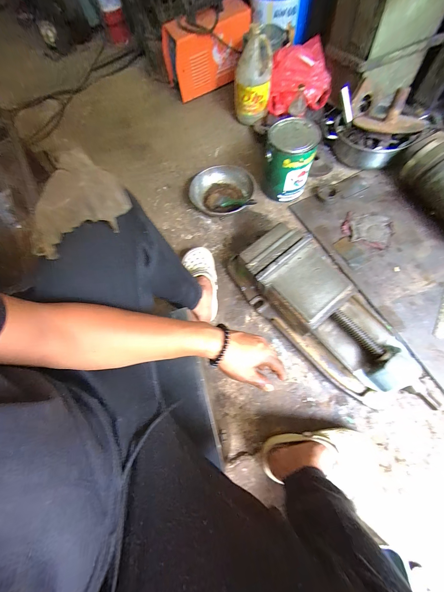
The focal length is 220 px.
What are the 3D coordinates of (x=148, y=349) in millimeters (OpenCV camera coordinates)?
(-97, 71, 290)

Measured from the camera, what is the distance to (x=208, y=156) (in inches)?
40.50

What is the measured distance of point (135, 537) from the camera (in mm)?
218

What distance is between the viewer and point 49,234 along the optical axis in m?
0.29

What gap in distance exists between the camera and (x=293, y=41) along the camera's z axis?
3.332 feet

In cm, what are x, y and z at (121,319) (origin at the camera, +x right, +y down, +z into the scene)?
(-12.8, 3.0, 27.9)

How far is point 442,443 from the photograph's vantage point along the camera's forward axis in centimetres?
58.3

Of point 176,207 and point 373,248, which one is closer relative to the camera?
point 373,248

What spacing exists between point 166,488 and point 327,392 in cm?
54.1

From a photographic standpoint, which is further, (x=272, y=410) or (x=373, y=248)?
(x=373, y=248)

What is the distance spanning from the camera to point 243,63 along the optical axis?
885 millimetres

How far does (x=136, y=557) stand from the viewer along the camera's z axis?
0.21 m

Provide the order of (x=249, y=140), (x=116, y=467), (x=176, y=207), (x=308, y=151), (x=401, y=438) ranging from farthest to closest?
1. (x=249, y=140)
2. (x=176, y=207)
3. (x=308, y=151)
4. (x=401, y=438)
5. (x=116, y=467)

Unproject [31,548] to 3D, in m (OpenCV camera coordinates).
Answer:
(-0.132, 0.176, 0.153)

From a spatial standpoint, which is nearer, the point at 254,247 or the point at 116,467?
the point at 116,467

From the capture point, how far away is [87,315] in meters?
0.26

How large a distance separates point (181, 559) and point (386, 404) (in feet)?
2.09

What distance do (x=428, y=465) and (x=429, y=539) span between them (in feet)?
0.49

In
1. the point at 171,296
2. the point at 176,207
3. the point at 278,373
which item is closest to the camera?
the point at 278,373

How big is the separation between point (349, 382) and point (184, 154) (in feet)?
3.72

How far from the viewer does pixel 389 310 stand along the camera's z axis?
68.7 cm

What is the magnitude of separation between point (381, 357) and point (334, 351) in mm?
103

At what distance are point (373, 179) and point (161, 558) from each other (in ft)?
3.96
